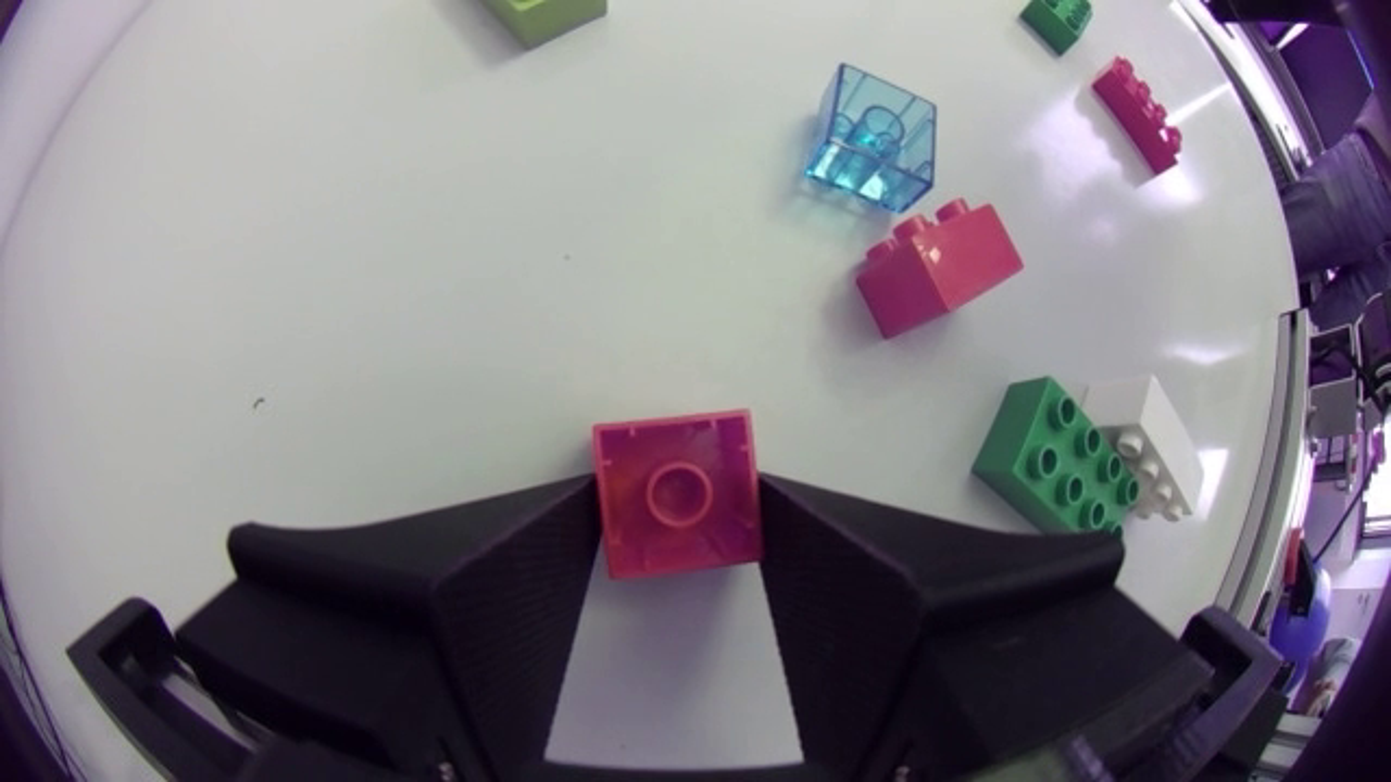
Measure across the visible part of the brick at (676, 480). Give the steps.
True size ≈ 3.2 cm
Opposite edges: (670, 417), (686, 573)
Apparent size = √((686 - 670)² + (573 - 417)²) = 157 px
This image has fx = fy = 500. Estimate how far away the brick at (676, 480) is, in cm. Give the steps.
Depth = focal length × true size / apparent size = 500 × 3.2 / 157 = 10.2 cm
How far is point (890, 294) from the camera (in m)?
0.11
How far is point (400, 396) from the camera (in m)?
0.11
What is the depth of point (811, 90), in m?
0.14
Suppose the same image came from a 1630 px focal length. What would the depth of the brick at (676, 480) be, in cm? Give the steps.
Depth = focal length × true size / apparent size = 1630 × 3.2 / 157 = 33.2 cm
